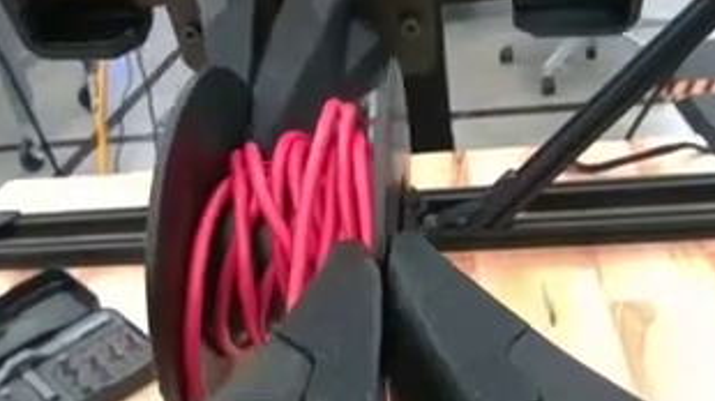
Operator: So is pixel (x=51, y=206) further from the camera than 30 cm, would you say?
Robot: Yes.
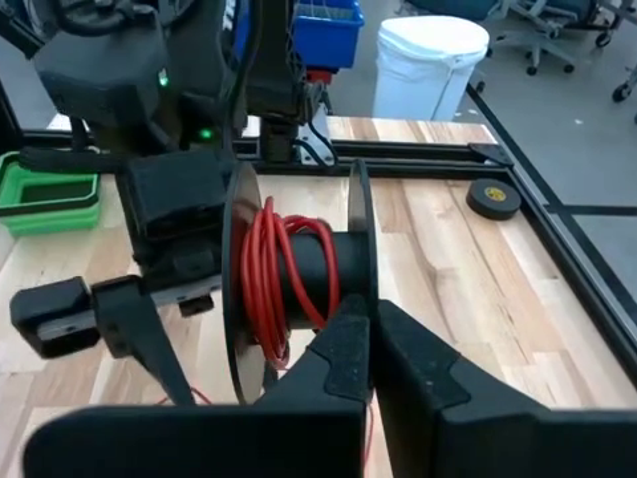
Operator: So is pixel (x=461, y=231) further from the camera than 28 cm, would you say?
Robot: Yes.
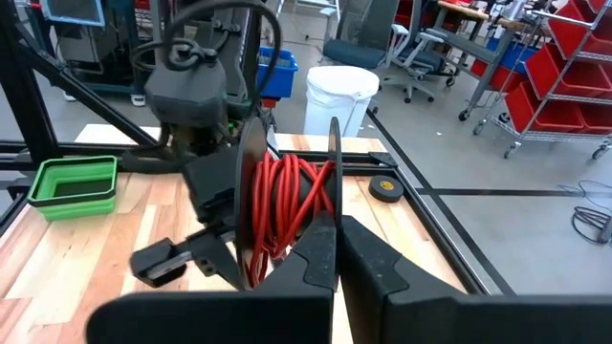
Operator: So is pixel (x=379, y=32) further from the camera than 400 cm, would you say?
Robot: No.
